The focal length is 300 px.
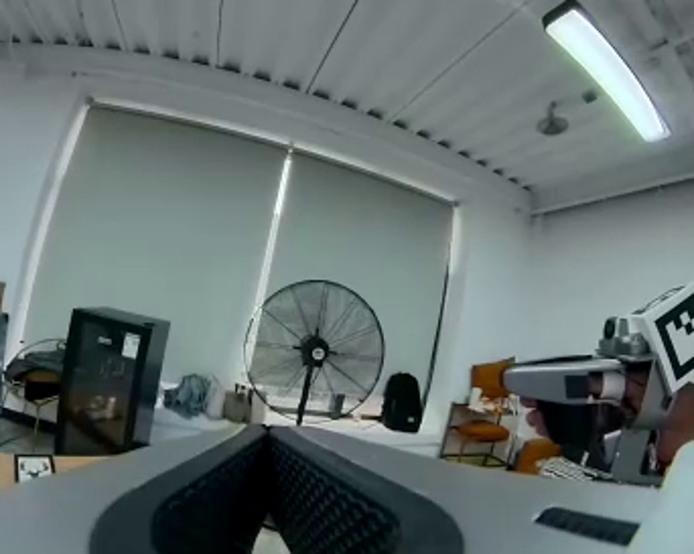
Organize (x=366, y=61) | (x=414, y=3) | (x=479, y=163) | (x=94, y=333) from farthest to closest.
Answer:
(x=479, y=163) > (x=366, y=61) > (x=414, y=3) > (x=94, y=333)

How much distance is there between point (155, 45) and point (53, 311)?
2.13 metres

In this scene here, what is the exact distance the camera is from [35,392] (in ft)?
3.47

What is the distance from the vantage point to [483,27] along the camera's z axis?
1412mm

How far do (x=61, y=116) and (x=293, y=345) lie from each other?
237.8 centimetres

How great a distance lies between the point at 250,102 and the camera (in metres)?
2.03

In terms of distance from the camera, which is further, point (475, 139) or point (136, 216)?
point (475, 139)

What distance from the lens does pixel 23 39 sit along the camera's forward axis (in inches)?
46.27

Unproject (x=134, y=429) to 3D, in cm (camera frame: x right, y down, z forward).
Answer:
(-89.7, 69.1, 105.4)

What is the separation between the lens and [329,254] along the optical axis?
2540mm

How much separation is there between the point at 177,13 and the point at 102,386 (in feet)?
7.22

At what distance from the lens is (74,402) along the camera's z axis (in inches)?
37.31

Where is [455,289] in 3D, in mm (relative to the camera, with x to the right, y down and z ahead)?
(1042, 116, 2971)

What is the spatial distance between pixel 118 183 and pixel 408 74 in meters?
2.24

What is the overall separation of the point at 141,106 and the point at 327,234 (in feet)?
6.13

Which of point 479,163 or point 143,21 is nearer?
point 143,21

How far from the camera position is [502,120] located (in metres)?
2.21

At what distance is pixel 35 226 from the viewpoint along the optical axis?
1432mm

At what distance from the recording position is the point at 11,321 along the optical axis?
4.222ft

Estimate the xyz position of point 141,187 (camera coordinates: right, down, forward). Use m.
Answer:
(-1.510, -0.687, 1.900)

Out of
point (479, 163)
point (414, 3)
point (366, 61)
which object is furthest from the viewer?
point (479, 163)

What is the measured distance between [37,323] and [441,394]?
3418 mm

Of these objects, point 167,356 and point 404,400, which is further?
point 404,400
